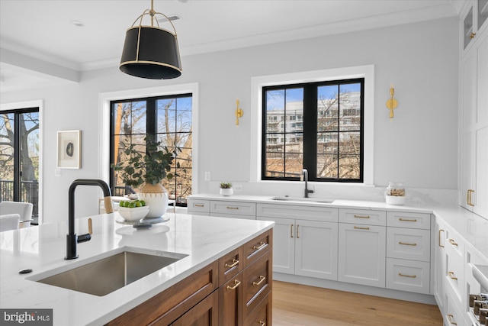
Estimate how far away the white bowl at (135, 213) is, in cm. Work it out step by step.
Opposite edges: (118, 211), (149, 210)
Actual size ≈ 17.1 cm
Size in the image = √((149 − 118)² + (211 − 210)²) = 31 px
Focal length ≈ 320 px
Distance = focal length × actual size ÷ size in the image = 320 × 17.1 ÷ 31 = 176.5 cm
